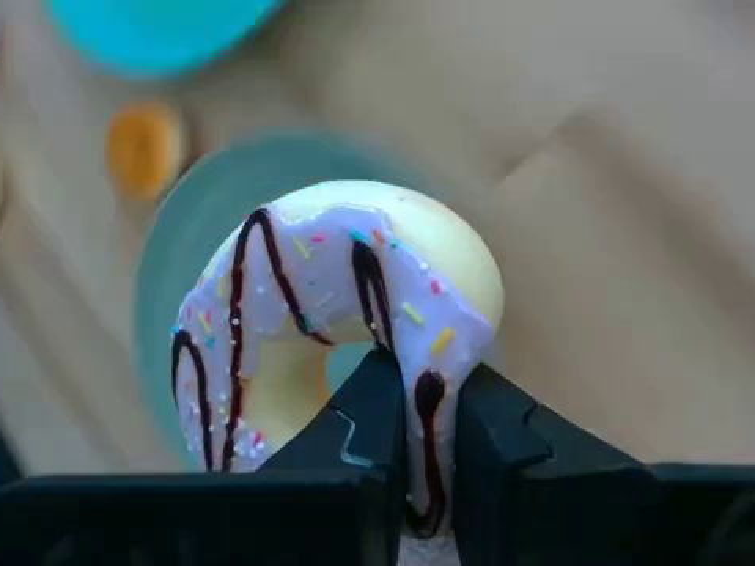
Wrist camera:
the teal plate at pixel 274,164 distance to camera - 234 mm
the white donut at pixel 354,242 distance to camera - 94 mm
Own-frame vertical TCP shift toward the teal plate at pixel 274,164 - up
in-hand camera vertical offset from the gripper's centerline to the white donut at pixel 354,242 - up by 30 mm
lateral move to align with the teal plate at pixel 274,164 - left by 58 mm
